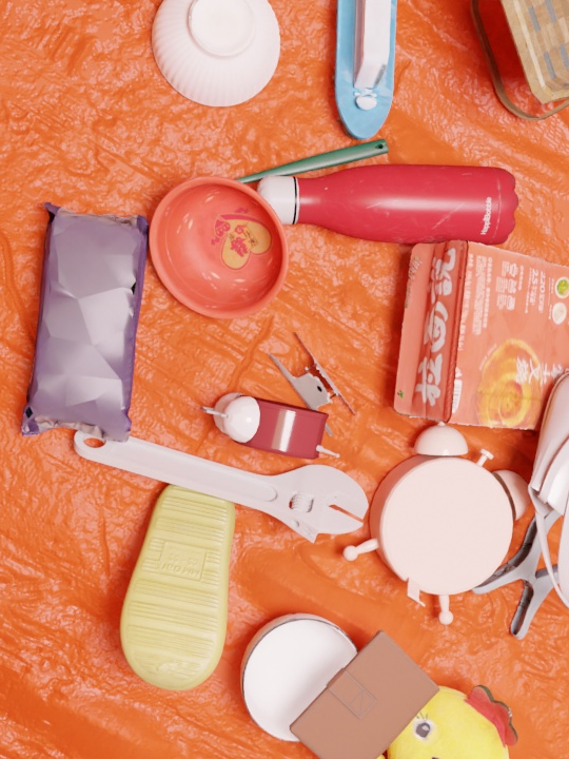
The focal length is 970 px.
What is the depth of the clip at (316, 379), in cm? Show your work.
Opposite edges: (293, 333), (354, 414)
Physical span ≈ 9.5 cm
Span in the image = √((354 - 293)² + (414 - 333)²) = 101 px
Distance from the camera = focal length · physical span / span in the image = 970 · 9.5 / 101 = 91.2 cm
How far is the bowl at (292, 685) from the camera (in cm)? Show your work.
Opposite edges: (329, 621), (258, 726)
Physical span ≈ 11.8 cm
Span in the image = √((329 - 258)² + (726 - 621)²) = 127 px
Distance from the camera = focal length · physical span / span in the image = 970 · 11.8 / 127 = 90.1 cm
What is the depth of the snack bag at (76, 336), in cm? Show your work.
Opposite edges: (100, 214), (76, 428)
Physical span ≈ 19.0 cm
Span in the image = √((100 - 76)² + (428 - 214)²) = 215 px
Distance from the camera = focal length · physical span / span in the image = 970 · 19.0 / 215 = 85.7 cm
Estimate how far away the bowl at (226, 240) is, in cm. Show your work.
Opposite edges: (219, 177), (219, 319)
Physical span ≈ 12.7 cm
Span in the image = 319 - 177 = 142 px
Distance from the camera = focal length · physical span / span in the image = 970 · 12.7 / 142 = 86.8 cm
